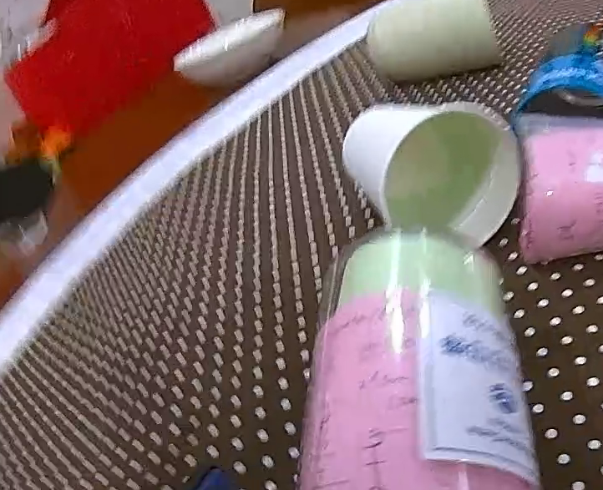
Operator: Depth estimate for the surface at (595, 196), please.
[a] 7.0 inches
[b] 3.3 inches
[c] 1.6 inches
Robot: a
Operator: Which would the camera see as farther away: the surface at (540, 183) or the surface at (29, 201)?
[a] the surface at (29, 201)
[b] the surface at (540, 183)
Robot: b
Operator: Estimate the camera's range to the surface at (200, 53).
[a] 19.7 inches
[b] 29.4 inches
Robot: b
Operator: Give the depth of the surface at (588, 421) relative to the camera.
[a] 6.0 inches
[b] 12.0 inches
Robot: a
